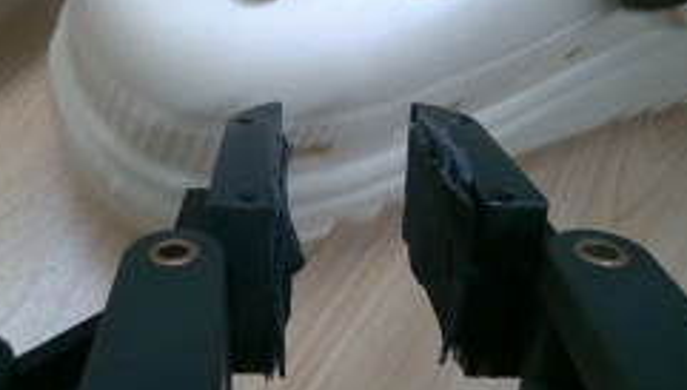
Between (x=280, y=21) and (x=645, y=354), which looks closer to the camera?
(x=645, y=354)

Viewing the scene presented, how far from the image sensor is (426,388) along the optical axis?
0.18 metres

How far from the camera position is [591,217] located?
22.3 cm

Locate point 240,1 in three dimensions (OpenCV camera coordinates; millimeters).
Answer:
(-20, -38, 117)

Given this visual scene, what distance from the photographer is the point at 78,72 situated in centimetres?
13.2

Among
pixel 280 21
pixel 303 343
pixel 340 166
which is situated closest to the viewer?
pixel 280 21

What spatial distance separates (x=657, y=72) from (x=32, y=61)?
0.633 ft

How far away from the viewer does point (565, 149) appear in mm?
232

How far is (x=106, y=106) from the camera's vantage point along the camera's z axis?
12.9 centimetres

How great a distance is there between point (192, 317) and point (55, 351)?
0.050 feet

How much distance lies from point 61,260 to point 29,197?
21 millimetres

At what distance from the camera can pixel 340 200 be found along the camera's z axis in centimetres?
15.8

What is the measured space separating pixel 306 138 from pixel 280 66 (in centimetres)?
1.8

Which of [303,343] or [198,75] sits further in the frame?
[303,343]

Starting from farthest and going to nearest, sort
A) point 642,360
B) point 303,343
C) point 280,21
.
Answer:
point 303,343 > point 280,21 > point 642,360

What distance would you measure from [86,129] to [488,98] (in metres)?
0.10

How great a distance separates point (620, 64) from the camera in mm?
178

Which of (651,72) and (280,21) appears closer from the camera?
(280,21)

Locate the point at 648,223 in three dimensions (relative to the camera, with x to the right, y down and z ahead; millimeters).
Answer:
(106, 9, 229)

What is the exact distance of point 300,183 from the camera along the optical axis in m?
0.15

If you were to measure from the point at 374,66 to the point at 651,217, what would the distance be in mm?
149

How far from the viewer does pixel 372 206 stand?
0.16 m

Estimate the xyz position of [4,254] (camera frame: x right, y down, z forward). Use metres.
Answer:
(-0.092, 0.016, 0.161)
